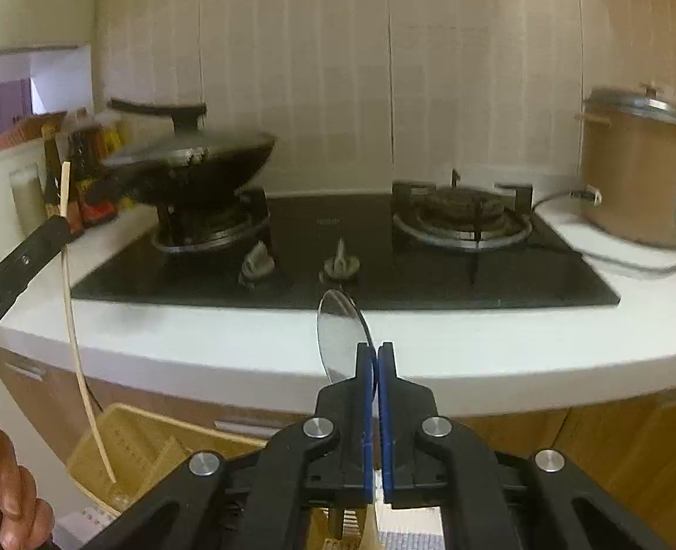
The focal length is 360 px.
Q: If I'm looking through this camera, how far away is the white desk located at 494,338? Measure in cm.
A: 29.5 cm
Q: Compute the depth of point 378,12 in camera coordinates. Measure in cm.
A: 62.0 cm
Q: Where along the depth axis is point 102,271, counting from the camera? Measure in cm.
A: 48.2 cm
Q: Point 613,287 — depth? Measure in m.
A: 0.339 m
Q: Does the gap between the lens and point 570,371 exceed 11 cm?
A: yep
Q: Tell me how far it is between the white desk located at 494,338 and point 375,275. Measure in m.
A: 0.157 m
